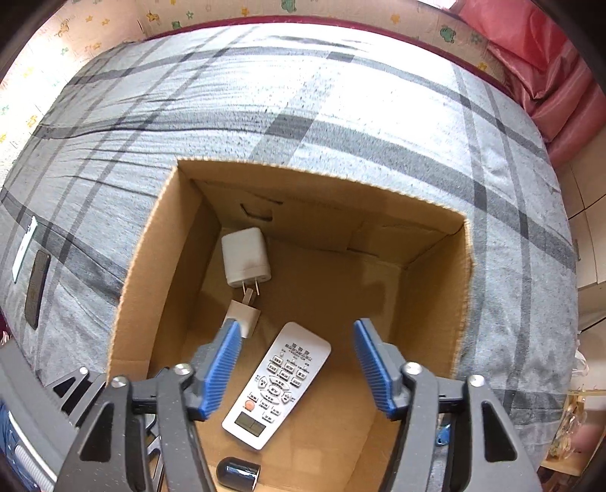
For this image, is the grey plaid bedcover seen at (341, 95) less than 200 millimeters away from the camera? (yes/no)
no
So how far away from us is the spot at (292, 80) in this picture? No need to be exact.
342 millimeters or so.
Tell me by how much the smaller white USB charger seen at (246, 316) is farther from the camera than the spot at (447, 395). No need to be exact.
by 140 millimeters
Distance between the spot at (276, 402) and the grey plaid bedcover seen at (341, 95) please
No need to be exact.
Looks like 454 millimeters.
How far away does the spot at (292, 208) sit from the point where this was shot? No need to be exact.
181 millimeters, roughly.
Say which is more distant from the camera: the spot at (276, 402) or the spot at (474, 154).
I think the spot at (474, 154).
